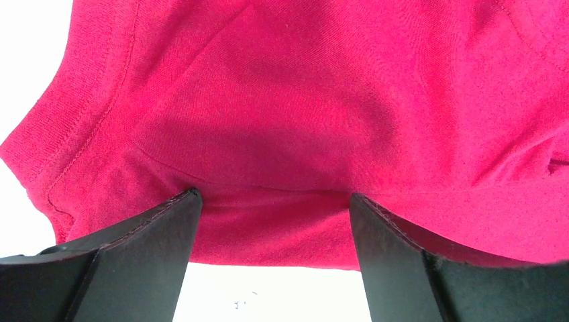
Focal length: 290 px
Tell me how far into the scene the sharp crimson t-shirt at x=302, y=80 sits, measured from the camera.
=> The range from the camera to the sharp crimson t-shirt at x=302, y=80 is 127 mm.
Length of the straight line joining the surface at x=187, y=153 and the sharp crimson t-shirt at x=302, y=80?
=> Measured in 3D, the distance from the surface at x=187, y=153 to the sharp crimson t-shirt at x=302, y=80 is 61 mm.
Range to the surface at x=425, y=209?
=> In this image, the depth of the surface at x=425, y=209 is roughly 169 mm.
From where this photo was taken, how far away is the surface at x=372, y=204?
=> The estimated depth of the surface at x=372, y=204 from the camera is 121 mm.
